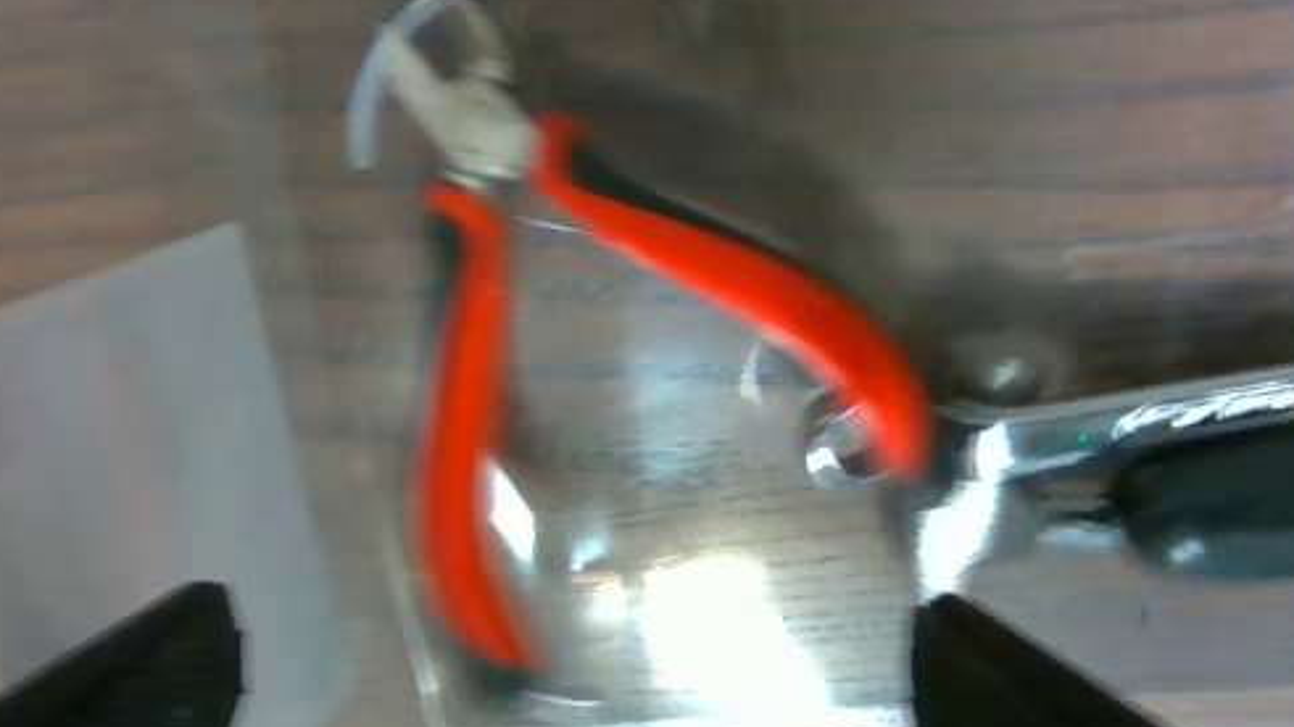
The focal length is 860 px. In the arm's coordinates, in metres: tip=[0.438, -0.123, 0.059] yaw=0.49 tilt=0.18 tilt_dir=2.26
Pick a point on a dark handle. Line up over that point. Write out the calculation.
Dark handle: at (1276, 501)
Spot straight below the gripper: (587, 419)
Error right in the image ≈ 0.108 m
Error up in the image ≈ -0.002 m
Image right, in the arm's axes = (cos(yaw), sin(yaw)) = (cos(0.49), sin(0.49)) = (0.882, 0.471)
Image up, in the arm's axes = (-sin(yaw), cos(yaw)) = (-0.471, 0.882)
Move = error right × image right + error up × image up = 0.108 × (0.882, 0.471) + (-0.002) × (-0.471, 0.882) = (0.096, 0.049) m
Goal = tip + move = (0.438, -0.123) + (0.096, 0.049) = (0.534, -0.074) m
Distance to move = √(0.096² + 0.049²) = 0.108 m
Already lined up (within 0.02 m)? 0.108 ≥ 0.02, so no
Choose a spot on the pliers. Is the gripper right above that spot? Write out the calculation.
Pliers: at (504, 146)
Spot straight below the gripper: (587, 419)
Error right in the image ≈ -0.014 m
Error up in the image ≈ 0.050 m
Image right, in the arm's axes = (cos(yaw), sin(yaw)) = (cos(0.49), sin(0.49)) = (0.882, 0.471)
Image up, in the arm's axes = (-sin(yaw), cos(yaw)) = (-0.471, 0.882)
Move = error right × image right + error up × image up = -0.014 × (0.882, 0.471) + 0.050 × (-0.471, 0.882) = (-0.036, 0.038) m
Goal = tip + move = (0.438, -0.123) + (-0.036, 0.038) = (0.402, -0.085) m
Distance to move = √((-0.036)² + 0.038²) = 0.052 m
Lined up (within 0.02 m)? 0.052 ≥ 0.02, so no
